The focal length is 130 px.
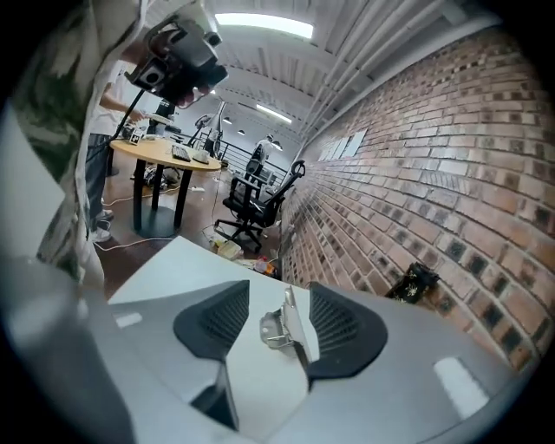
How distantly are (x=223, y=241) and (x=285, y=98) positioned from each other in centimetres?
363.6

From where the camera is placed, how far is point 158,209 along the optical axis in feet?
3.935

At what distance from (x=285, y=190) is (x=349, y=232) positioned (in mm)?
721

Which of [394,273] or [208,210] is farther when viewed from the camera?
[208,210]

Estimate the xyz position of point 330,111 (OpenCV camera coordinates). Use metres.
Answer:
(1.227, -2.519, 2.415)

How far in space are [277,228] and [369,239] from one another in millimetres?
1939

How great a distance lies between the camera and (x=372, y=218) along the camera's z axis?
20.84 inches

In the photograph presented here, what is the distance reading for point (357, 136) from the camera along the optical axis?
960 mm

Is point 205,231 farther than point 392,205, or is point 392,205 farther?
point 205,231

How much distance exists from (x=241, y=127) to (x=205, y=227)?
14.657 feet

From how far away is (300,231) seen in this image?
1343 millimetres

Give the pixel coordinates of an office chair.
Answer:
(256,204)

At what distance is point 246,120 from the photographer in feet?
13.281

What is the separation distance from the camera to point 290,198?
280.0 cm

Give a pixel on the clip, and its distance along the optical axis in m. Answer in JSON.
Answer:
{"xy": [282, 323], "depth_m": 0.162}

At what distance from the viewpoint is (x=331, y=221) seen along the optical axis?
863mm

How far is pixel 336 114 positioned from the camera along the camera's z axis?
6.944 ft

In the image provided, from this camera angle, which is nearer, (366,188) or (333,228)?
(366,188)

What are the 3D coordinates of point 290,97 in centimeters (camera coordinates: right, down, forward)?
(32.3, -309.0, 259.5)
